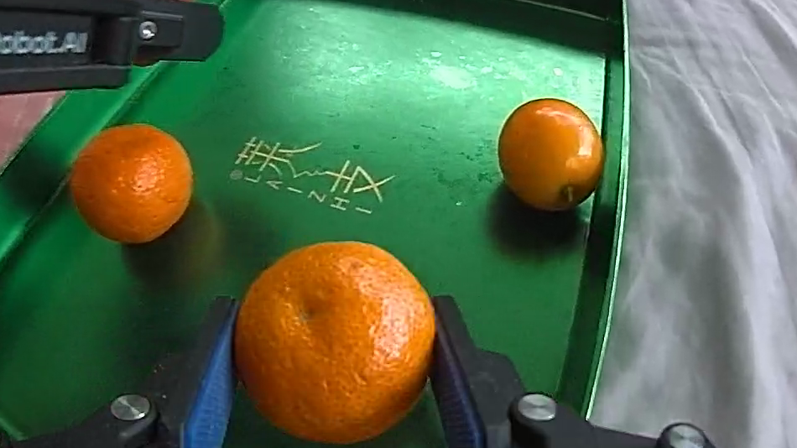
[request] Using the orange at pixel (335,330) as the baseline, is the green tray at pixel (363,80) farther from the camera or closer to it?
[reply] farther
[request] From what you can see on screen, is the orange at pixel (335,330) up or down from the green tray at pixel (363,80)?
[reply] down
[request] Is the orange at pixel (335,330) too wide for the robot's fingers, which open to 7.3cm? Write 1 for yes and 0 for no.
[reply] 0
